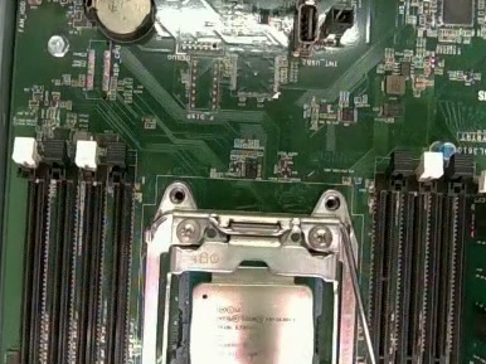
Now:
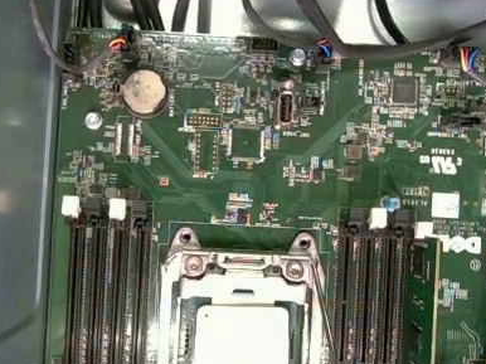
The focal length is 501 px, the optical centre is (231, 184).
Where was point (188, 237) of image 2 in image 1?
[181, 195]
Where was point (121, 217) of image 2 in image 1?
[92, 166]
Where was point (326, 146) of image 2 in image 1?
[359, 78]
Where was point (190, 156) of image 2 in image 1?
[184, 92]
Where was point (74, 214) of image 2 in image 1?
[31, 162]
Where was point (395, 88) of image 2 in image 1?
[446, 5]
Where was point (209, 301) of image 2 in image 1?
[209, 278]
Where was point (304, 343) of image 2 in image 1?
[333, 332]
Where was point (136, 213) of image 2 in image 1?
[112, 160]
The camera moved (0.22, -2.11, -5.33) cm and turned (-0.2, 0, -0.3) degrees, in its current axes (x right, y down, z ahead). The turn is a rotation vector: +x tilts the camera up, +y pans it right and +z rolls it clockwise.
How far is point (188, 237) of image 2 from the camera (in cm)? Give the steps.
Match in image 1: (181, 195)
Lens distortion: small
Without the rotation = (181, 195) rotated by (0.2, 0, 0.3) degrees = (181, 193)
Parallax in y = 193 - 237 = -44 px
Pixels from centre = 193 - 184 = 9 px
Depth = (focal length * move down - pixels from centre * move ahead) / parallax = (501 * (-2.11) - 9 * (-5.33)) / (-44) = (-1057.11 - (-47.97)) / (-44) = -1009.14 / (-44) = 22.9 cm
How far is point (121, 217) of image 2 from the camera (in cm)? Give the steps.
Match in image 1: (92, 166)
Lens distortion: small
Without the rotation = (92, 166) rotated by (0.2, 0, 0.3) degrees = (92, 164)
Parallax in y = 164 - 217 = -53 px
Pixels from centre = 164 - 184 = -20 px
Depth = (focal length * move down - pixels from centre * move ahead) / parallax = (501 * (-2.11) - (-20) * (-5.33)) / (-53) = (-1057.11 - 106.6) / (-53) = -1163.71 / (-53) = 22.0 cm
